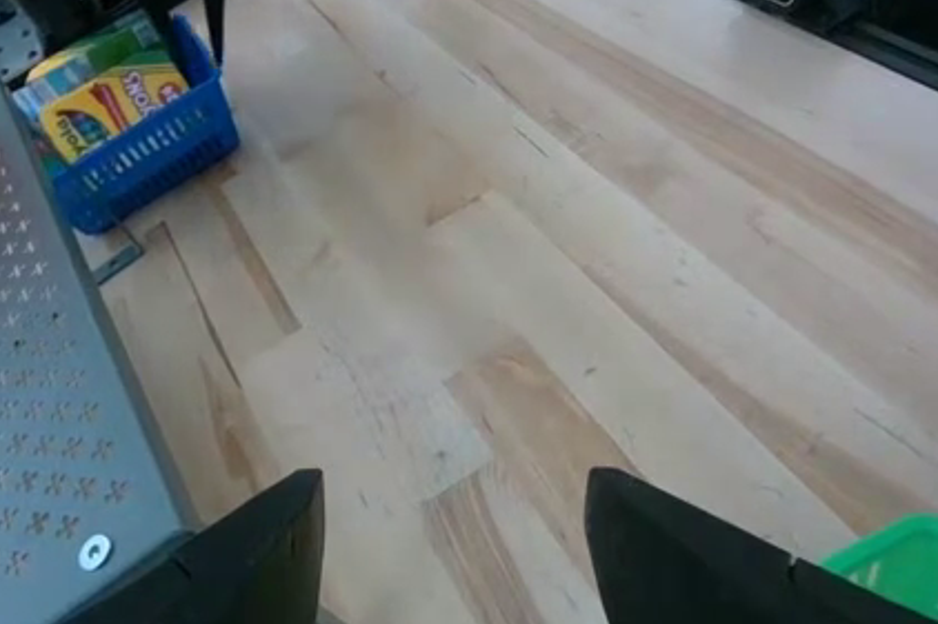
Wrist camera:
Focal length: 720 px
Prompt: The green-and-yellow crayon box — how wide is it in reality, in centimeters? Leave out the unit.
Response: 3.9

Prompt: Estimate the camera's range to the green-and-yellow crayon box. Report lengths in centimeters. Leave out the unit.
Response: 46.9

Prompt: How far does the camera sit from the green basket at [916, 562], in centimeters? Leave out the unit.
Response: 20.2

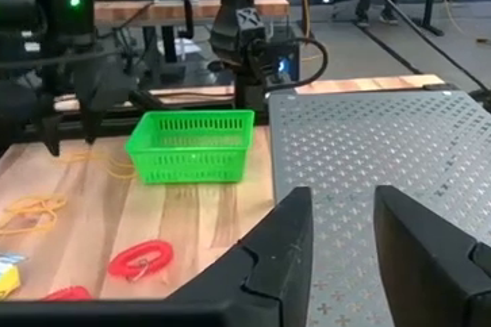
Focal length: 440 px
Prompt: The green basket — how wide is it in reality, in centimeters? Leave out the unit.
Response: 14.9

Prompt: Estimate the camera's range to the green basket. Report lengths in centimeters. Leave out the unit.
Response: 63.6

